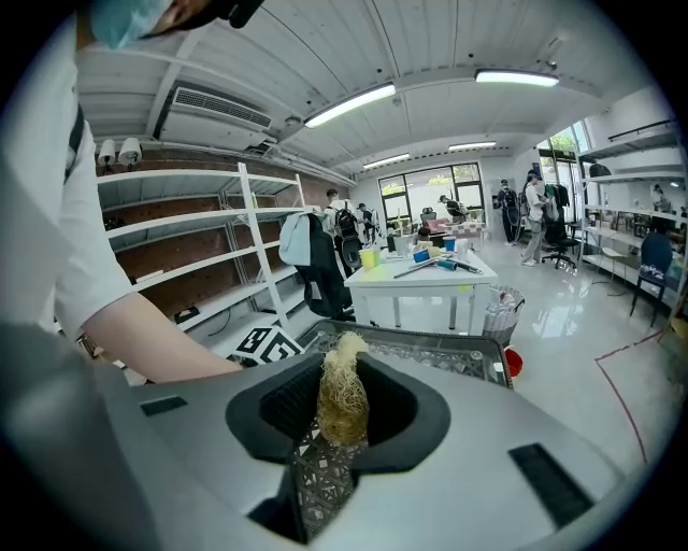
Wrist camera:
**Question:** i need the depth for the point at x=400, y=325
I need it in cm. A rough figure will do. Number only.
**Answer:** 147

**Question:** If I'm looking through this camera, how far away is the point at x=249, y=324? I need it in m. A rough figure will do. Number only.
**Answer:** 1.70

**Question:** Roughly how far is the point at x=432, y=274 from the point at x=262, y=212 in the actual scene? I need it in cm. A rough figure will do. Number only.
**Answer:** 188

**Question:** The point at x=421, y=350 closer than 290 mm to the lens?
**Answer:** nope

